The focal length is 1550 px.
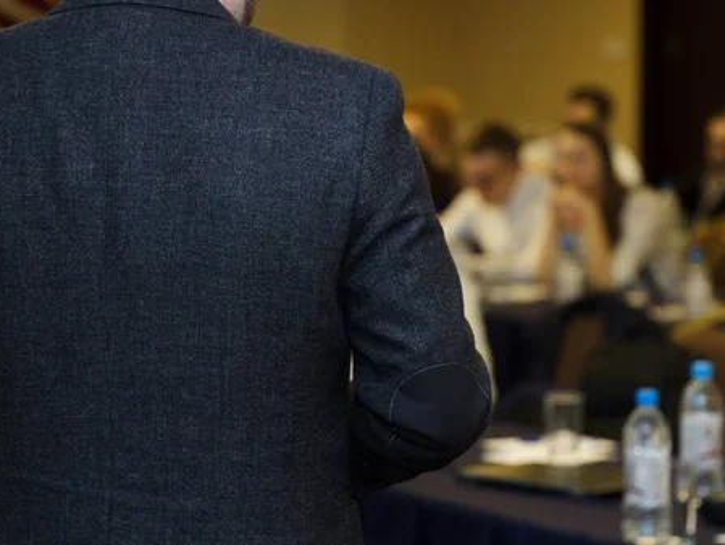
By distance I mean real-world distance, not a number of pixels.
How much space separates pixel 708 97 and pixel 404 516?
1026 centimetres

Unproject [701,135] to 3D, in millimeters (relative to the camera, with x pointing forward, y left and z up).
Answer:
(12714, -2770, 1121)

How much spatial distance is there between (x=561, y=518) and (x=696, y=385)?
673 mm

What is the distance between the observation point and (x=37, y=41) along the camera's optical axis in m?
1.62

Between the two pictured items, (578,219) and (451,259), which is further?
(578,219)

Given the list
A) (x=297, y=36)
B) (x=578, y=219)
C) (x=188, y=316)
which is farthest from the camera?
(x=578, y=219)

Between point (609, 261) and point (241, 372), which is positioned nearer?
point (241, 372)

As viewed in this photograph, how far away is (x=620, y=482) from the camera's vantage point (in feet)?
9.68

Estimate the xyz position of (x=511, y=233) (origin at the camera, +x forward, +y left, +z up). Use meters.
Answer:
(8.64, -0.83, 0.22)

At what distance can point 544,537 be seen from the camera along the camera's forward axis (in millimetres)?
2617

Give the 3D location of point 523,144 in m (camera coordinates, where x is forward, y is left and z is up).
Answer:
(11.49, -1.19, 0.94)

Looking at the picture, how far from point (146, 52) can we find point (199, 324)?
29cm

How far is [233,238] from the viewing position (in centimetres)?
156

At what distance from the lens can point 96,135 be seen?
62.0 inches

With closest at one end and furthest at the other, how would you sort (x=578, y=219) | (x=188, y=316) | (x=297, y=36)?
(x=188, y=316) → (x=297, y=36) → (x=578, y=219)

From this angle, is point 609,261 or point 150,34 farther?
point 609,261

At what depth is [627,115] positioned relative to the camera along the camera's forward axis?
12.8 m

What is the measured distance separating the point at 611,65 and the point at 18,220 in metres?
11.5

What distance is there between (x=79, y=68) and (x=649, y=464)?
1433 mm

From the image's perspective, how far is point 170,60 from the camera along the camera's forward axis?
159 centimetres

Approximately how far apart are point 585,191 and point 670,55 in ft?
19.0

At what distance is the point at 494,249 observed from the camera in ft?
27.1

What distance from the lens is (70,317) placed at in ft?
5.19
